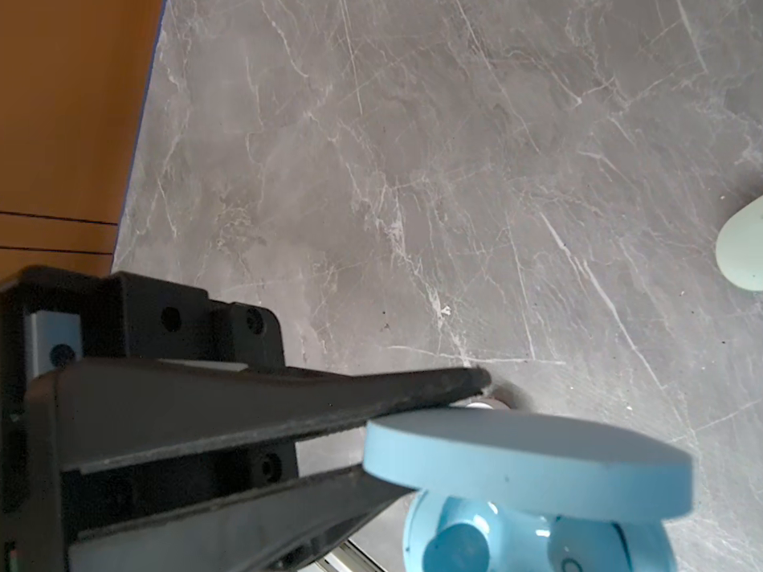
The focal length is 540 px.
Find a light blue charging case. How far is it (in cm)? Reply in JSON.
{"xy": [544, 501], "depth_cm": 8.1}
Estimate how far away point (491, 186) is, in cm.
36.2
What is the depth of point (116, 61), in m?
0.55
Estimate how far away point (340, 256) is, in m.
0.43
